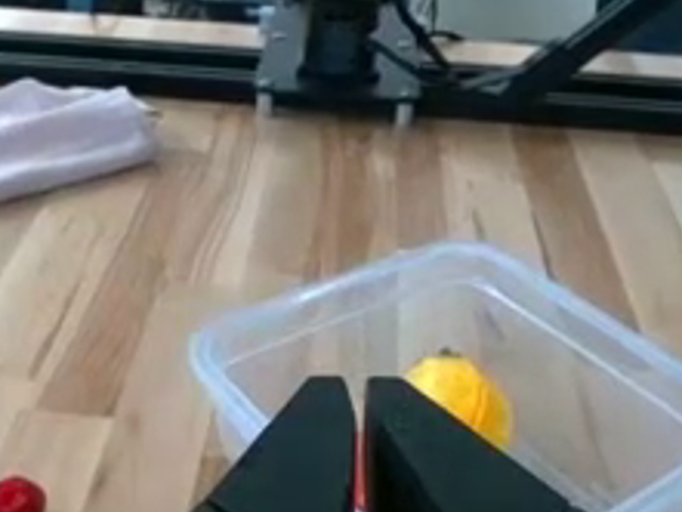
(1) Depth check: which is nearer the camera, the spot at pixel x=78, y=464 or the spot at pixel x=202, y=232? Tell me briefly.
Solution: Going with the spot at pixel x=78, y=464.
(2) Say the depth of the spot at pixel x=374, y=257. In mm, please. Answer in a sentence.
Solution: I'd say 605 mm.
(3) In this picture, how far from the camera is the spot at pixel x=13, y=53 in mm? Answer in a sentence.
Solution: Its depth is about 822 mm.
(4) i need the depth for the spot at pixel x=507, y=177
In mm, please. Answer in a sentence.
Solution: That's 705 mm.
